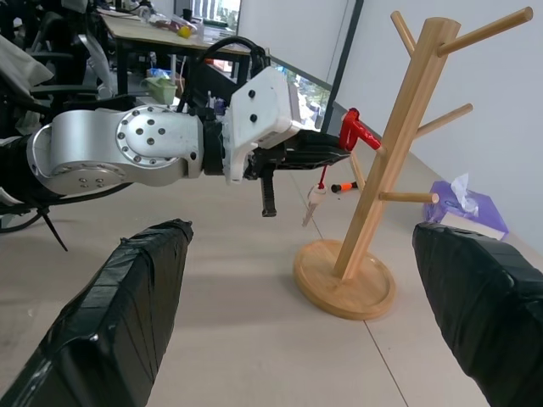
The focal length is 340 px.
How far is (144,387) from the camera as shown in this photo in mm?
69

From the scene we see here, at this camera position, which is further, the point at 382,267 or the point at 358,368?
the point at 382,267

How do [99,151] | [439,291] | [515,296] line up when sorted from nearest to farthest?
[515,296] < [439,291] < [99,151]

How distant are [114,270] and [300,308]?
0.32 m

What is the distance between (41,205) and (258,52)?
233 millimetres

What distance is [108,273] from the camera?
2.63 inches

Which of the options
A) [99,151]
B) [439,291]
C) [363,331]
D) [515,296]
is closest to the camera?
[515,296]

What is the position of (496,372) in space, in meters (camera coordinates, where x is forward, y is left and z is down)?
(0.067, -0.047, 0.034)

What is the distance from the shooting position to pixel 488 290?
0.221 feet

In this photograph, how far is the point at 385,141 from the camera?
317 mm

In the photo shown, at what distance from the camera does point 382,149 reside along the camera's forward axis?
317 millimetres

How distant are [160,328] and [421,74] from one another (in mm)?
299

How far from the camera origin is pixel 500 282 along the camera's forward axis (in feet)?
0.21

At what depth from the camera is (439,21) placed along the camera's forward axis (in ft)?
0.90

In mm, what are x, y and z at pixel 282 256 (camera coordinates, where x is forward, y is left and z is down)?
(433, -21, 69)

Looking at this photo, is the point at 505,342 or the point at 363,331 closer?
the point at 505,342

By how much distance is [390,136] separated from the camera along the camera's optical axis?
312 millimetres

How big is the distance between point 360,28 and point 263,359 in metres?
1.15

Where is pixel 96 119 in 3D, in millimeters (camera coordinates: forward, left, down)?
(256, 131, -65)

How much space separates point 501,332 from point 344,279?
13.30 inches

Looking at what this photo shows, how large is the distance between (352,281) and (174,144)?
0.840 feet

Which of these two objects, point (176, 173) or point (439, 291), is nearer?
point (439, 291)

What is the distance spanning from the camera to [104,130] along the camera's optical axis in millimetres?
255
